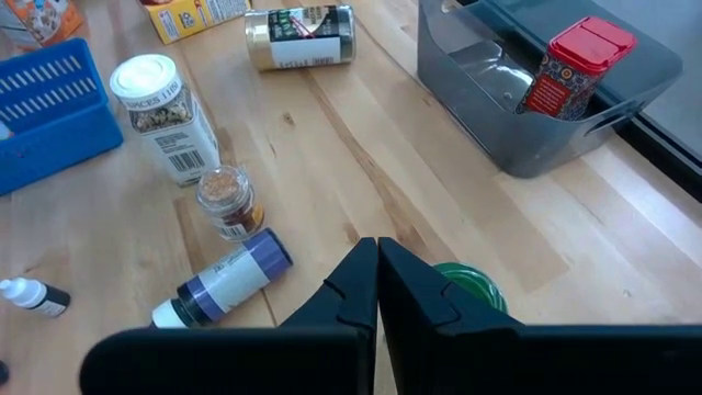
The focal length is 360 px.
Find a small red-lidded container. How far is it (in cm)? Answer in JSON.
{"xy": [593, 44], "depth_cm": 28.2}
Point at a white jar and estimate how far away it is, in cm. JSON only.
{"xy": [149, 88], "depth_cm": 23.7}
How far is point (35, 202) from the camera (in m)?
0.319
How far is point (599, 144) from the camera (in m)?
0.325
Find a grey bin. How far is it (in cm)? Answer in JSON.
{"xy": [484, 40], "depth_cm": 42.1}
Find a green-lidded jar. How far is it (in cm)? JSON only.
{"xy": [464, 274], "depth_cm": 16.4}
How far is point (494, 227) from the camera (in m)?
0.294
